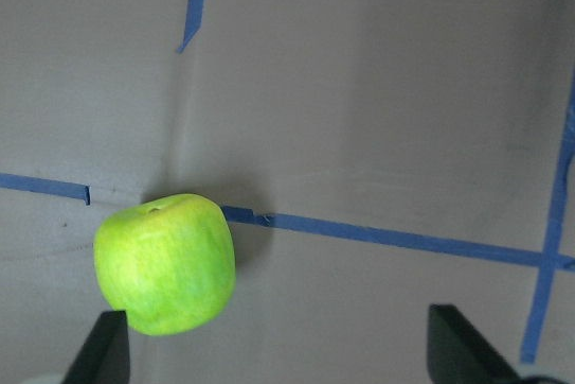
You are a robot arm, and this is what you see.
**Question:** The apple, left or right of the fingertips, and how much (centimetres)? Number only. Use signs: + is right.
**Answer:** -5.1

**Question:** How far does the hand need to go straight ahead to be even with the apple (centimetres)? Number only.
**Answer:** 9.6

